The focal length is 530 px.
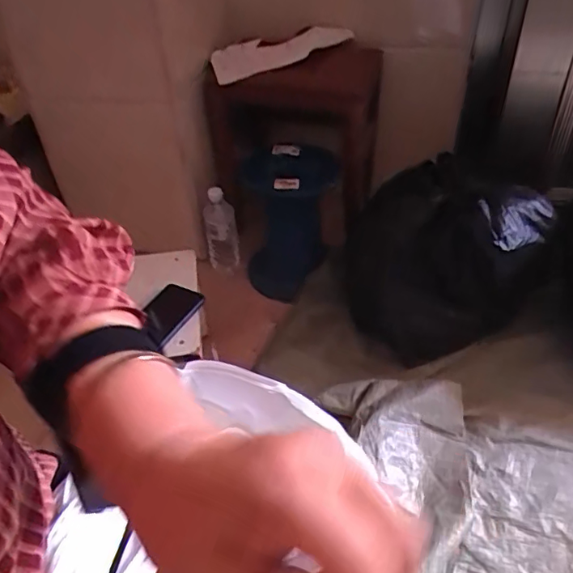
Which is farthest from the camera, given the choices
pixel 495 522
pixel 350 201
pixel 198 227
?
pixel 198 227

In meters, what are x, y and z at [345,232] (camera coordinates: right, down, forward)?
(0.120, -0.109, 1.070)

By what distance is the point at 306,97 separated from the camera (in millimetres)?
1096

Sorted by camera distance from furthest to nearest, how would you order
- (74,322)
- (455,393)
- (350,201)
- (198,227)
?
(198,227) > (350,201) > (455,393) > (74,322)

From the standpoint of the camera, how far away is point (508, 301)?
0.96m

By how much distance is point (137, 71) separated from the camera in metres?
0.95

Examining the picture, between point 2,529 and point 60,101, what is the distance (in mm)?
956

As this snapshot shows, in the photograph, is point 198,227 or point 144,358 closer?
point 144,358

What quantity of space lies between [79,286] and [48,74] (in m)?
0.88

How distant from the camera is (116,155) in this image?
41.63 inches

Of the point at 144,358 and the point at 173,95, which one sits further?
the point at 173,95

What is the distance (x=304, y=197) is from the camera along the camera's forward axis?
1047 millimetres

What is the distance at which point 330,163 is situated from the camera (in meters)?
1.05

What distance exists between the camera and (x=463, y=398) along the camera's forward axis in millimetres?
945

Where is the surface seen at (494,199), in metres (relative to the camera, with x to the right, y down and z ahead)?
(0.350, -0.146, 0.888)

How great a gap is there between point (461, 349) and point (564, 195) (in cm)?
44.0

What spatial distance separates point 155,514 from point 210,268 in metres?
1.02

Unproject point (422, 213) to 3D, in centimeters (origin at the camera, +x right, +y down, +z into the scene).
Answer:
(23.0, -12.4, 89.3)

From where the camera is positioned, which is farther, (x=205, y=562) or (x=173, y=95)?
(x=173, y=95)

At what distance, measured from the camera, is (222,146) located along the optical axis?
1081 mm

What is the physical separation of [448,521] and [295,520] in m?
0.69

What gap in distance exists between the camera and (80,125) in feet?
3.42

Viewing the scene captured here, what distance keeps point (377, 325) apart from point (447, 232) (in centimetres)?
24.5
